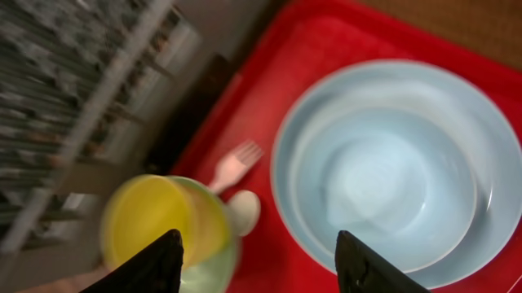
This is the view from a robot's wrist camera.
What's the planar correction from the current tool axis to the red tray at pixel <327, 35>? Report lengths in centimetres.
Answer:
The sideways and vertical offset from the gripper's axis to the red tray at pixel <327, 35> is 6.7 cm right and 6.3 cm up.
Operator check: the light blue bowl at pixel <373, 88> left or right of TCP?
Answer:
Pretty sure it's right.
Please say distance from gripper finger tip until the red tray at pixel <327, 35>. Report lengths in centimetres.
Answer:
Something like 23.1 cm.
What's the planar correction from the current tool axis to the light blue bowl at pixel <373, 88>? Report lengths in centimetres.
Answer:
It's 10.0 cm right and 2.2 cm up in the gripper's frame.
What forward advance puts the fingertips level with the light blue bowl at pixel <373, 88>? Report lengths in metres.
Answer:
0.159 m more.
